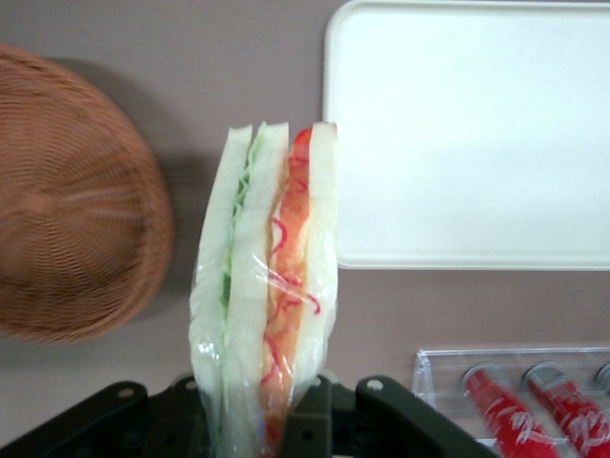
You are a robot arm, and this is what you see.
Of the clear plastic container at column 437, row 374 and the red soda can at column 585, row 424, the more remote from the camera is the clear plastic container.
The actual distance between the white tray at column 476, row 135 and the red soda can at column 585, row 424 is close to 319 mm.
